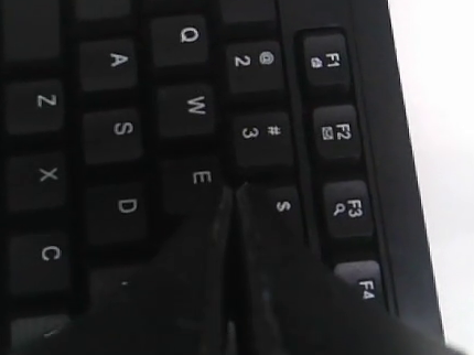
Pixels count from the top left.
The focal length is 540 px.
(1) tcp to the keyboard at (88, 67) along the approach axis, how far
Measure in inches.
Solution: approx. 1.3 in
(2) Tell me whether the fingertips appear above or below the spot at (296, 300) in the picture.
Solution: above
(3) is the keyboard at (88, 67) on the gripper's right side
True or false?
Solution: false
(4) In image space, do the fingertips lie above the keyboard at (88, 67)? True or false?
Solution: false
